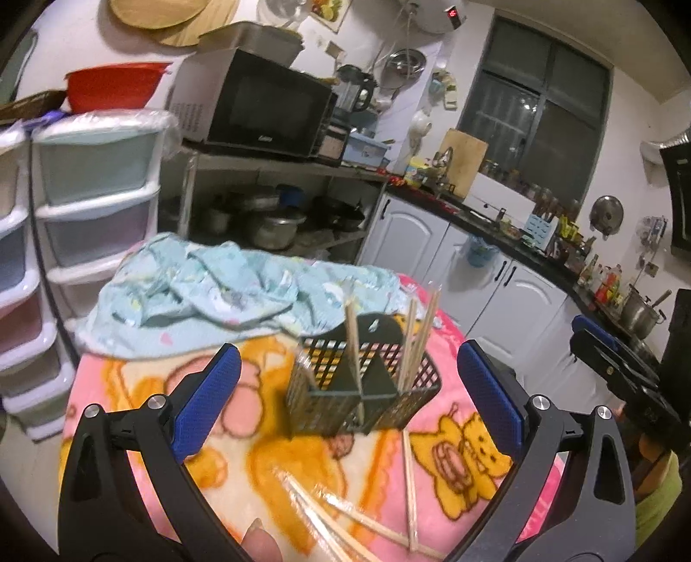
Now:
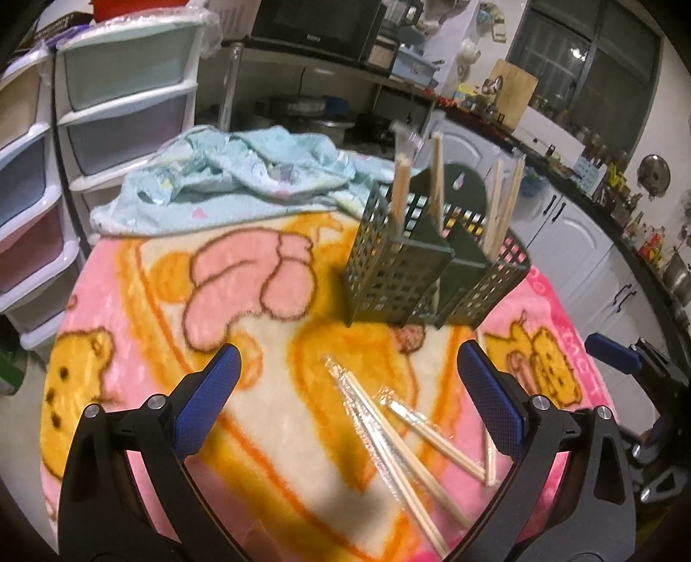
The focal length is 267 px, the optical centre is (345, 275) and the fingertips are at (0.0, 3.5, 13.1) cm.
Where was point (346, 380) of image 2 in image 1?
[289, 481]
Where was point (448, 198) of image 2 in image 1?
[365, 340]
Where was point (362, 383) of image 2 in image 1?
[301, 482]
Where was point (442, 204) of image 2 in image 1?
[358, 350]
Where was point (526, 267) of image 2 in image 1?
[438, 386]
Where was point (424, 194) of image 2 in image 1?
[343, 340]
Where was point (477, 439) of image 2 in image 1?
[400, 517]
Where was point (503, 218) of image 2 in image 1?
[420, 342]
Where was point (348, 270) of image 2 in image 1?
[287, 397]
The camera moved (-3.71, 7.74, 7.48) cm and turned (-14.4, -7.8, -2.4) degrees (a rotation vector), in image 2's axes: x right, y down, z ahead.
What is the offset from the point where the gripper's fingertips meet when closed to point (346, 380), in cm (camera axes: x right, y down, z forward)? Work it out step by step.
In image 1: (289, 481)
Lens distortion: too large to triangulate
Estimated depth: about 21.5 cm
Right of the camera: about 0.1 cm
Down from the camera: about 8.9 cm
From the fingertips = (right, down, depth) - fingertips = (0.1, 8.9, 21.5) - (0.0, 3.5, 13.1) = (0.1, 5.4, 8.4) cm
Between the fingers? no
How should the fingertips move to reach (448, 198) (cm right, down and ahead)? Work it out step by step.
In image 1: (365, 340)
Lens distortion: too large to triangulate
Estimated depth: about 25.0 cm
Right of the camera: about 10.6 cm
Down from the camera: about -7.8 cm
From the fingertips = (right, down, depth) - fingertips = (10.6, -7.8, 25.0) - (0.0, 3.5, 13.1) = (10.6, -11.3, 11.9) cm
Between the fingers? no
